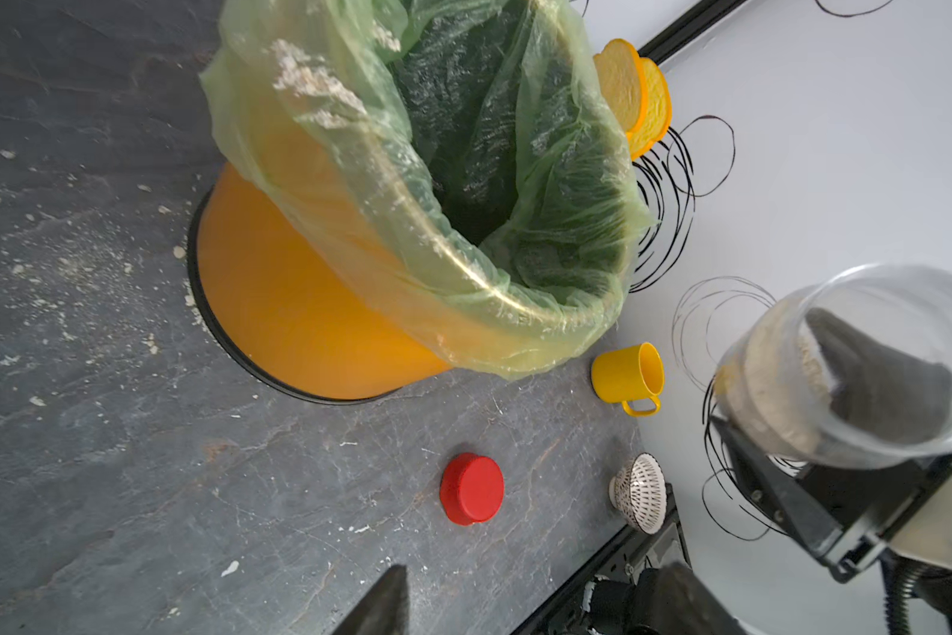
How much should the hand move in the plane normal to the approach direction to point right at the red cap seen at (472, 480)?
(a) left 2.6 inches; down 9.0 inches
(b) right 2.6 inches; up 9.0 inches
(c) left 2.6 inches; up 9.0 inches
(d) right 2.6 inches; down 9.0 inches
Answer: a
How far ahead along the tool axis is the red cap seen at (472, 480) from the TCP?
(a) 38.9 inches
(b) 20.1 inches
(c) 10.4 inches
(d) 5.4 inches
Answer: c
